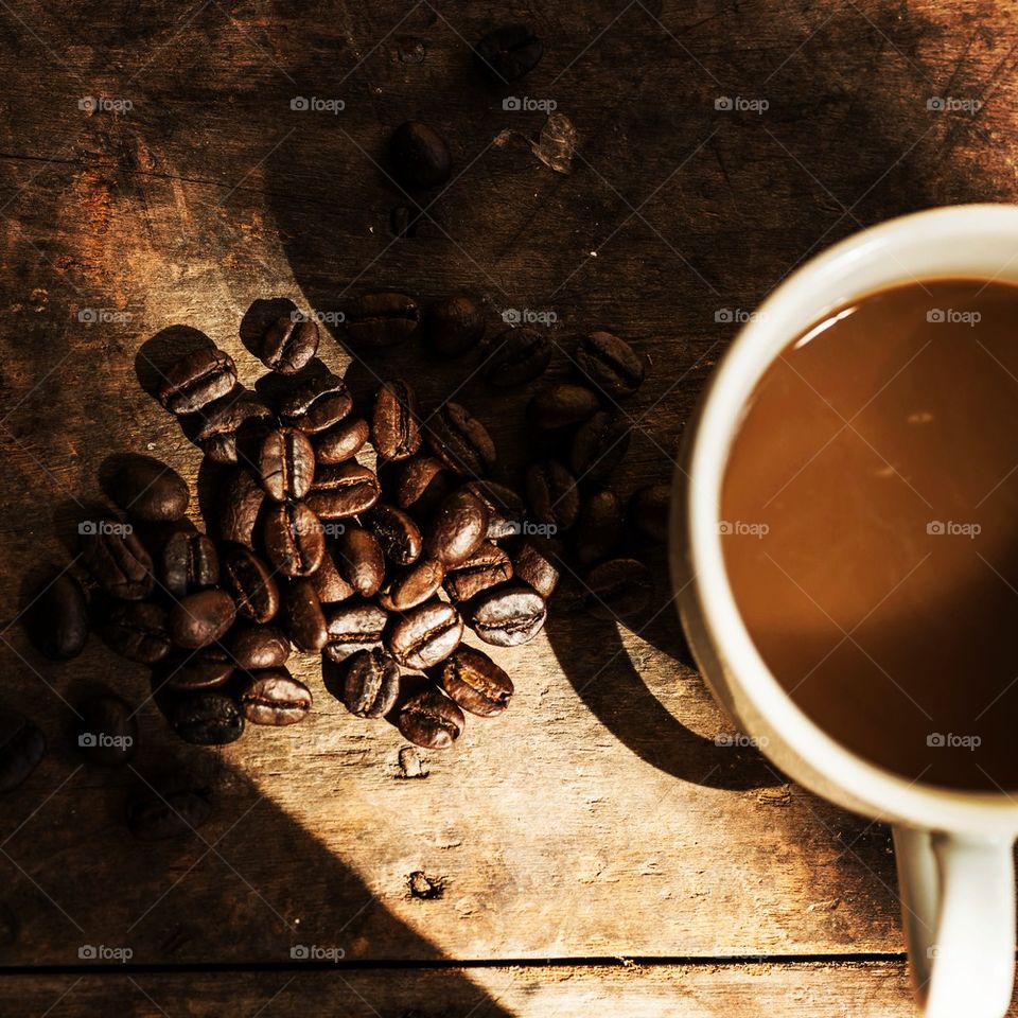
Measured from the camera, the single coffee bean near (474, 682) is 8 in away.
